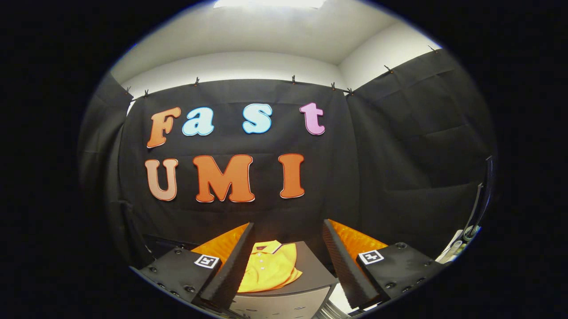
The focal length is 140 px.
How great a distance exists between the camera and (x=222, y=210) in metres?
0.78

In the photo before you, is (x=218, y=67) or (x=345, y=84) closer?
(x=218, y=67)

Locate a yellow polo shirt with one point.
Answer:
(266,268)

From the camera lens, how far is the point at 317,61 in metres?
1.65

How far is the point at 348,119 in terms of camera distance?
1.10 meters

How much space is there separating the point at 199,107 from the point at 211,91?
0.586ft

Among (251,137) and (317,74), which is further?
(317,74)

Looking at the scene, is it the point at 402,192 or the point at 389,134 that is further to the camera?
the point at 389,134

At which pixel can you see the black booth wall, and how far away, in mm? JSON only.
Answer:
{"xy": [345, 190], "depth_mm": 997}

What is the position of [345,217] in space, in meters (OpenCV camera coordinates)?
(0.443, 0.500, 0.969)

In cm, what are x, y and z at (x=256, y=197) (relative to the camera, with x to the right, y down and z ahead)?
(-19.7, 25.9, 84.6)

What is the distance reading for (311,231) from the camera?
89.8 cm

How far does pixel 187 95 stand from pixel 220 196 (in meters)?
0.94

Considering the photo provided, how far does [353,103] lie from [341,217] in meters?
1.13

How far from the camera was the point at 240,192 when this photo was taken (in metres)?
0.82

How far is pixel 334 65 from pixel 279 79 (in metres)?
1.54

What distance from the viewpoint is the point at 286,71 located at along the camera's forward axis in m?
1.46

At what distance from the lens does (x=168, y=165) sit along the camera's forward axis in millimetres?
715

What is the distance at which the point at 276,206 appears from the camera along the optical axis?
0.87 metres
